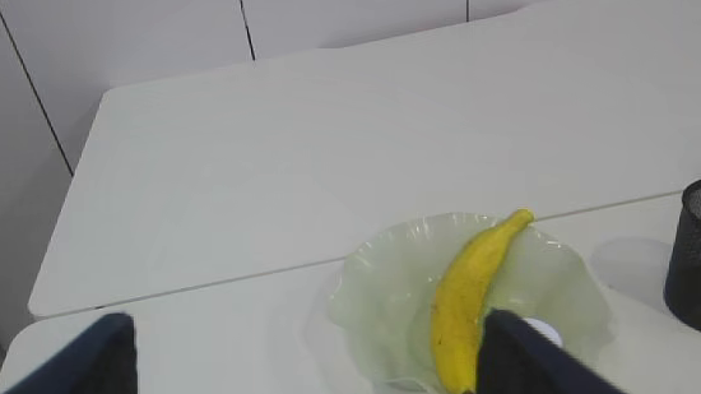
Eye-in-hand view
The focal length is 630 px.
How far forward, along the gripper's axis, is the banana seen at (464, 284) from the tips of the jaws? 377 millimetres
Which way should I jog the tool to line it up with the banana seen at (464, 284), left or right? Right
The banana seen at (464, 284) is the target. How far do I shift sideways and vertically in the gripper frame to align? 142 millimetres to the right / 197 millimetres down
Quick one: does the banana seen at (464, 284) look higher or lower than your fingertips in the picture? Higher
